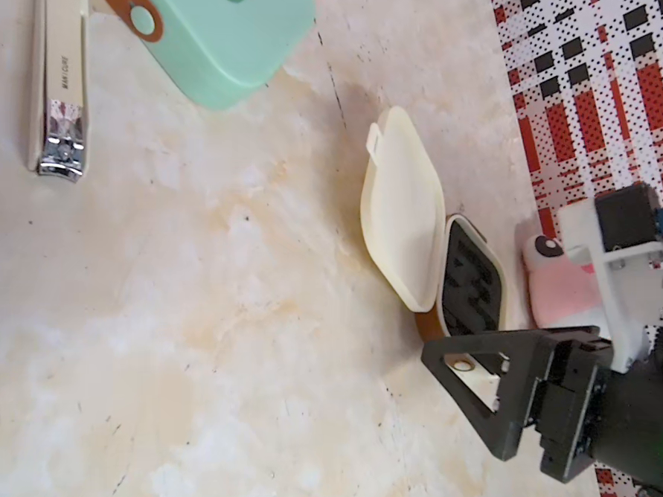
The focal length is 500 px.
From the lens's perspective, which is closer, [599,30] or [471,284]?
[471,284]

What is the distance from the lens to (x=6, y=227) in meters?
0.175

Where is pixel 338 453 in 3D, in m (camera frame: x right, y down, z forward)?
(0.003, 0.109, 0.275)

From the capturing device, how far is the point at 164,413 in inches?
7.98

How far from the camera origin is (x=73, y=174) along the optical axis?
7.43 inches

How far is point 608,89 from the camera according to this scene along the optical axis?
62.5 cm

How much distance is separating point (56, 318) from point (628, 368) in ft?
0.929

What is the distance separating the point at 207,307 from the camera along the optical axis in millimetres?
230

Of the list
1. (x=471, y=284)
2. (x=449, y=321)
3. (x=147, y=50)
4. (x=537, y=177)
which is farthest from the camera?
(x=537, y=177)

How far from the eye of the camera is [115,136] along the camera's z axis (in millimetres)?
215

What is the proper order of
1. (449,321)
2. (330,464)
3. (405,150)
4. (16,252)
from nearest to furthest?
(16,252)
(330,464)
(405,150)
(449,321)

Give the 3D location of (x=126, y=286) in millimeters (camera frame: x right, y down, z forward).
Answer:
(-85, 15, 203)

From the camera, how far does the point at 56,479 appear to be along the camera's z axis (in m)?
0.167

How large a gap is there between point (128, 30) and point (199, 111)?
0.148ft

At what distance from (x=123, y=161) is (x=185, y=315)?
0.068 metres

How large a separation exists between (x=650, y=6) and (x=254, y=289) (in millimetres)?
585

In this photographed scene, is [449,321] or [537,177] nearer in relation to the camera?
[449,321]

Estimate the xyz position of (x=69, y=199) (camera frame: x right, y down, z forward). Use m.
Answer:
(-0.103, -0.018, 0.194)

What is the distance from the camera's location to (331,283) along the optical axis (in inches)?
11.82

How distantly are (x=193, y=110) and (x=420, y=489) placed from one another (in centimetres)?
25.9

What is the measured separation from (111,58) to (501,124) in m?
0.449

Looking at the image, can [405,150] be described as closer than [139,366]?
No

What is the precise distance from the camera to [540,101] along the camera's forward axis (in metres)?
0.670
